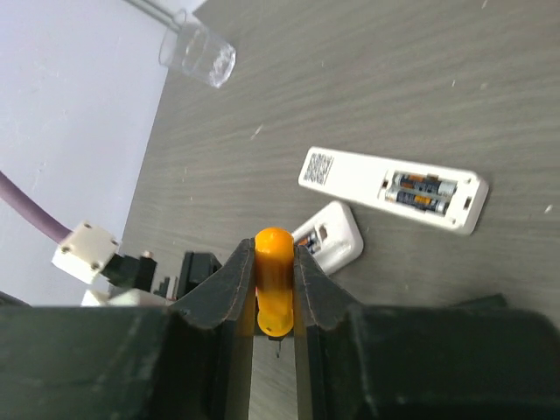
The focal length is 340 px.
Query: how far away is the point at (x=134, y=208) from the camera in this shot
In cm, please. No need to be exact.
Result: 71 cm
Query: I'd like to know how much farther the point at (x=444, y=40) is than the point at (x=272, y=303) from where the camera is. In cm, please. No need to be exact.
Result: 11 cm
Query: Between the point at (x=538, y=280) and the point at (x=100, y=50), how far is it, in cm? No need to be exact.
Result: 85 cm
Query: In terms of distance from the camera, does the point at (x=344, y=303) exceed the point at (x=100, y=50)? (Y/N)
Result: N
Query: So how far away from us is the point at (x=538, y=280) in this picture, in cm? No need to be exact.
Result: 17 cm
Query: What's the z-distance of the point at (x=256, y=150) from the camera, in cm? No need to be exact.
Result: 41 cm
